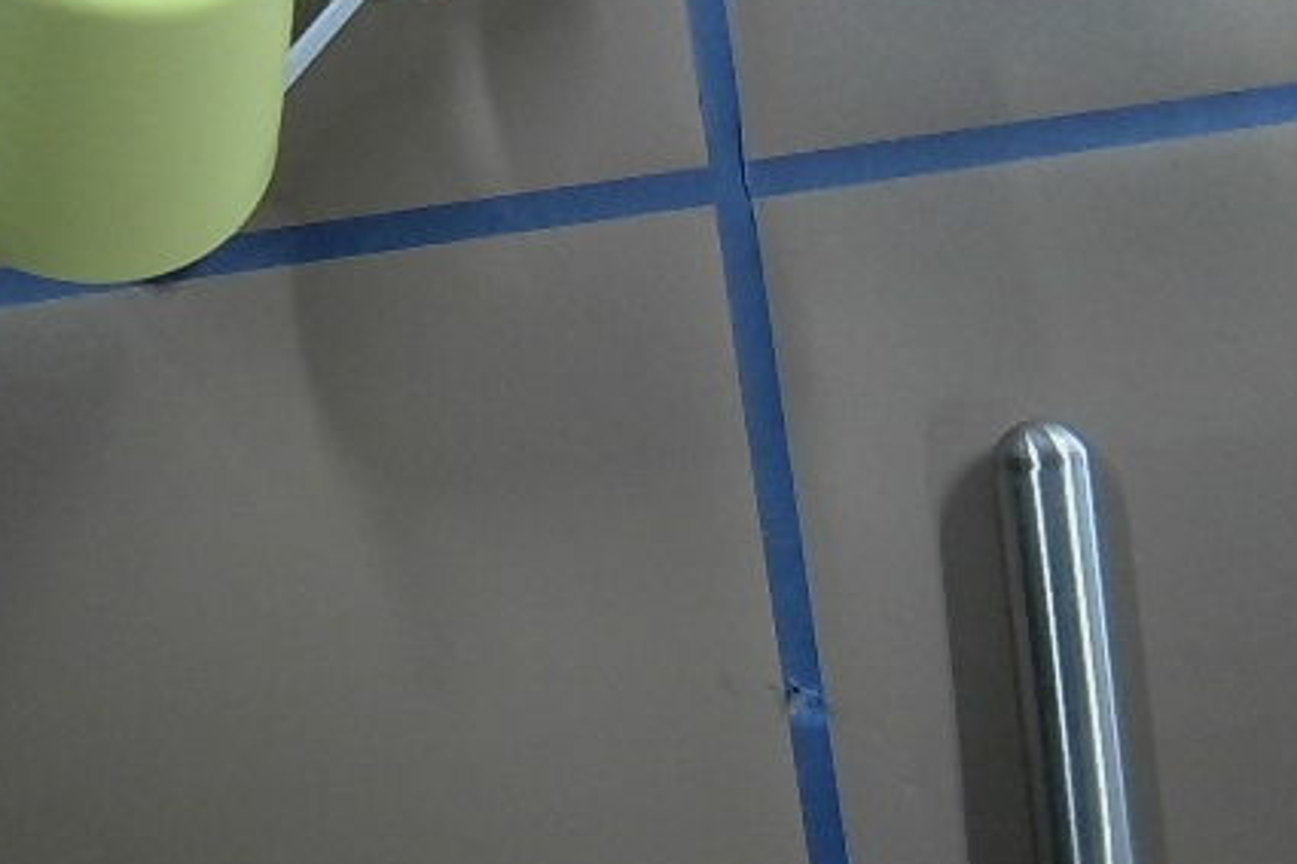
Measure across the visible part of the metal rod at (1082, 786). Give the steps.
Real size ~ 2.0 cm
Edges: (1040, 791), (1125, 781)
Size in pixels = sqrt((1125 - 1040)**2 + (791 - 781)**2) = 86 px
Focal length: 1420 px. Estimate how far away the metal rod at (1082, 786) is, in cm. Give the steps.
Distance = focal length * real size / size in pixels = 1420 * 2.0 / 86 = 33.0 cm
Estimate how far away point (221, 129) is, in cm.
24.2
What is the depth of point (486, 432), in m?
0.359
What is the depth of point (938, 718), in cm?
36.0
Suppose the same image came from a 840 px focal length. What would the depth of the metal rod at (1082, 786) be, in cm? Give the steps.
Distance = focal length * real size / size in pixels = 840 * 2.0 / 86 = 19.5 cm
